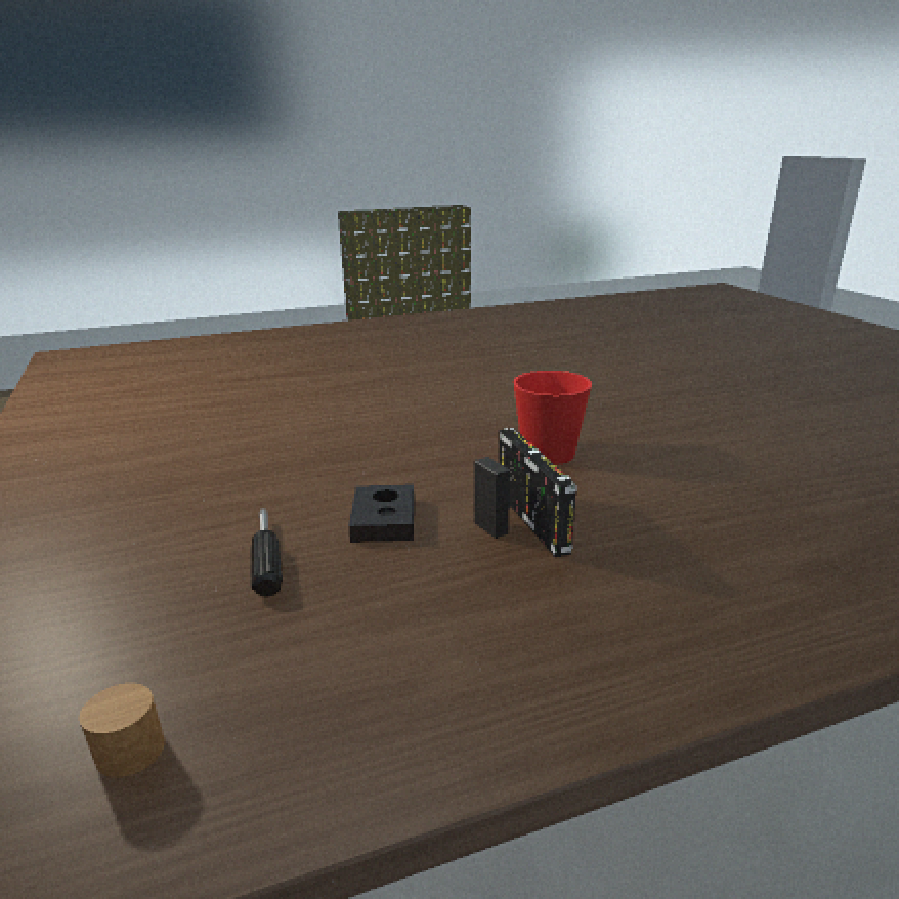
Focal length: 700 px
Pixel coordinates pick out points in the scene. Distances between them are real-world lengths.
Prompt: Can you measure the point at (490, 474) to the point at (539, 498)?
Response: 48 millimeters

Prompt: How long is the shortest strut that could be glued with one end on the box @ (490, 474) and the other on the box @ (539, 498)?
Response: 22 millimeters

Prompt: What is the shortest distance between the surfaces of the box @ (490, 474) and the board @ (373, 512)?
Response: 56 millimeters

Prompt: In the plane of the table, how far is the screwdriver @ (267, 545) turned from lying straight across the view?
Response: 75 deg

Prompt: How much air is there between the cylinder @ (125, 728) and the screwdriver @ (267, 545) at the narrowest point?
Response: 134 millimeters

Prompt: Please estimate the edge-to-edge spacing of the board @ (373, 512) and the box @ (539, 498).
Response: 85 millimeters

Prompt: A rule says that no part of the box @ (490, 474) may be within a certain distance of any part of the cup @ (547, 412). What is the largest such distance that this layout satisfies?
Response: 124 millimeters

